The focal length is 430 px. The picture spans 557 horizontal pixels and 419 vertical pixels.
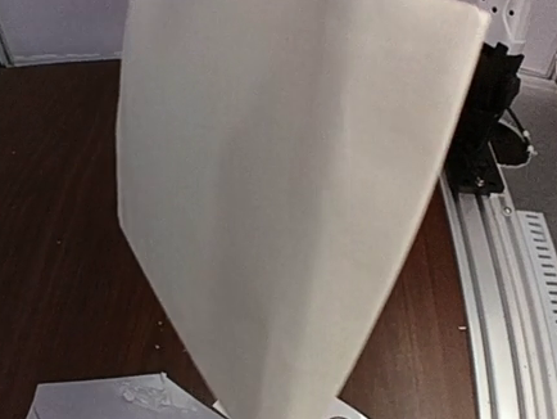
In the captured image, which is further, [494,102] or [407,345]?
[494,102]

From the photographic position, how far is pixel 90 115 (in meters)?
0.539

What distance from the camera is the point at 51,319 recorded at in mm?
351

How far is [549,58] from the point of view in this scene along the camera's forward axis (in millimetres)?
624

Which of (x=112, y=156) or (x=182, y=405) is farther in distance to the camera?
(x=112, y=156)

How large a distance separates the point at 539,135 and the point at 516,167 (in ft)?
0.338

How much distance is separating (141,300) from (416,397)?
0.831 ft

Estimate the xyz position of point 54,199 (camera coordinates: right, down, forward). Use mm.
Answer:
(-251, -13, 442)

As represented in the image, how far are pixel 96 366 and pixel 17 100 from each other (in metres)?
0.459

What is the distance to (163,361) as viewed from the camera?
1.098 feet

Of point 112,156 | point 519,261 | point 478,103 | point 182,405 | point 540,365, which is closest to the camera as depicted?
point 182,405

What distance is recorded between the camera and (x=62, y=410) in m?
0.297

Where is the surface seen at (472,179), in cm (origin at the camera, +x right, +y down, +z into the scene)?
(22.4, -3.6, 46.5)

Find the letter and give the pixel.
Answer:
(286, 206)

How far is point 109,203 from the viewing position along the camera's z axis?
0.440 meters

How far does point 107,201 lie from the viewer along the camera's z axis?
44.3 cm

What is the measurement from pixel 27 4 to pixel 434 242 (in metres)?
0.733

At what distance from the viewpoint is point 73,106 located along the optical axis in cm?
55.2
